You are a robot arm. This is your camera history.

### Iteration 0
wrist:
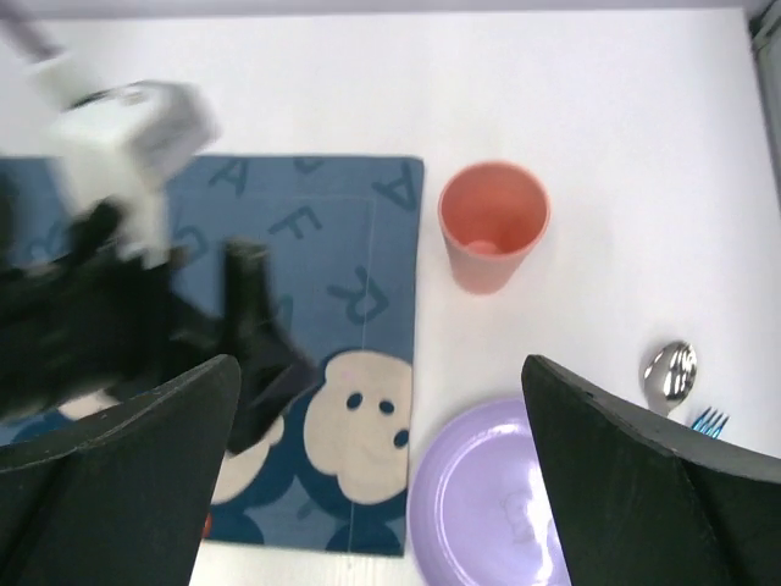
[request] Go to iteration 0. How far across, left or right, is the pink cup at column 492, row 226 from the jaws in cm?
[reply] right: 10.4 cm

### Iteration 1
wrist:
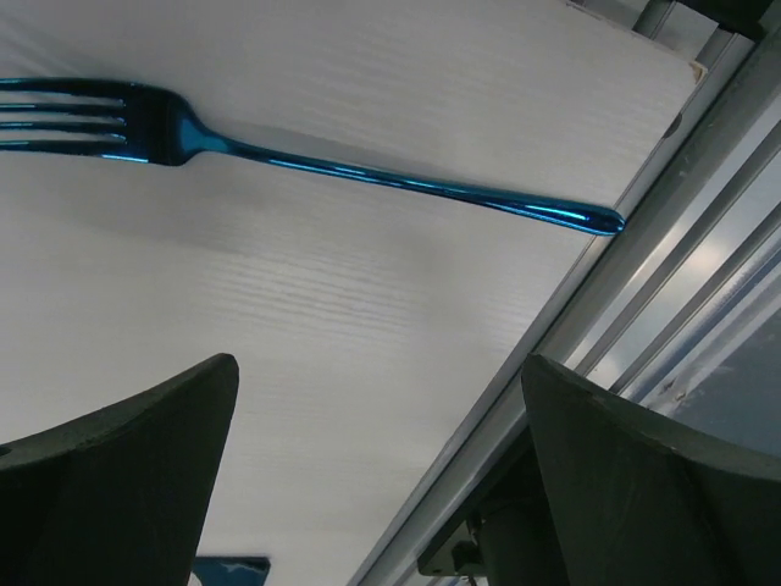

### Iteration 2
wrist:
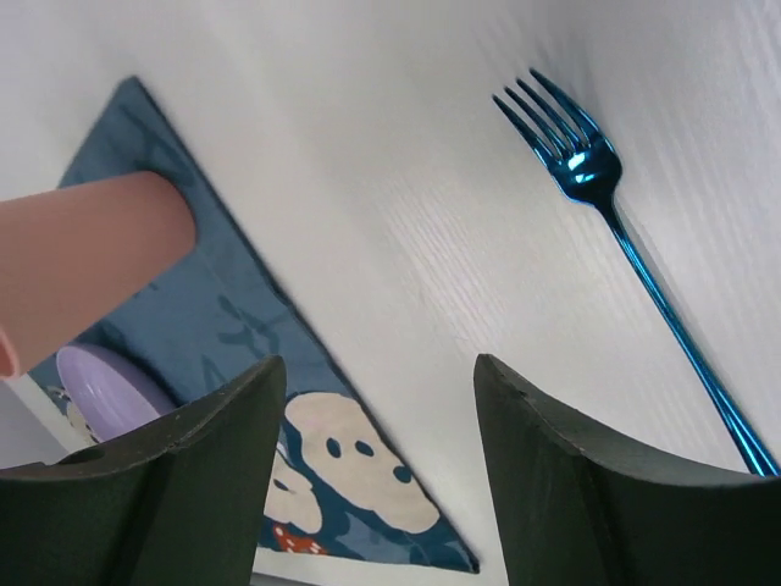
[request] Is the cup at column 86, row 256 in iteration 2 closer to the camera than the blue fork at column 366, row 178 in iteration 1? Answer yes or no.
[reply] no
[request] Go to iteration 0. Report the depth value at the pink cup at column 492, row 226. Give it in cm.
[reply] 46.7 cm
